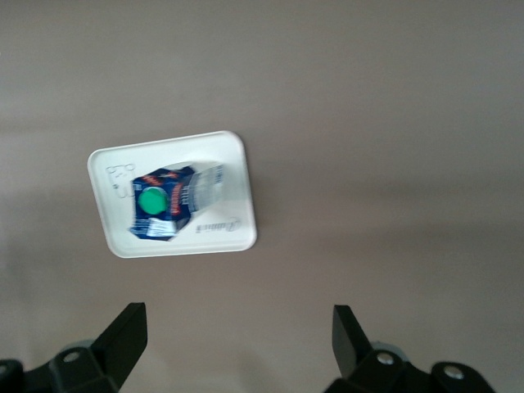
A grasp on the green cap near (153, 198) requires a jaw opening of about 35 millimeters.
